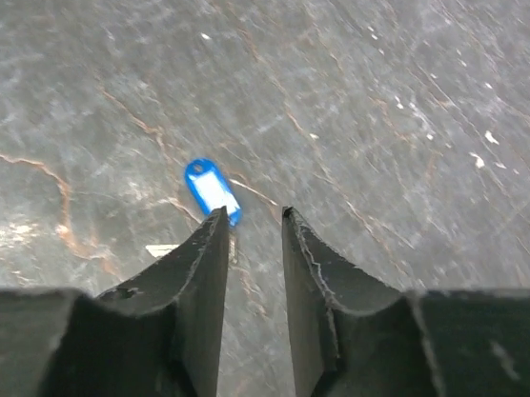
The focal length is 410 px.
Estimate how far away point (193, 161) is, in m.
0.263
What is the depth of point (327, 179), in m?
0.277
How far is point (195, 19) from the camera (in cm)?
29.8
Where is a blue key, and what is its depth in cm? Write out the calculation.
Location: (212, 190)
Opposite edges: (196, 202), (228, 184)
Apparent size = √((228 − 196)² + (202 − 184)²) = 37 px
True size ≈ 2.3 cm
Distance = focal length × true size ÷ apparent size = 410 × 2.3 ÷ 37 = 25.5 cm
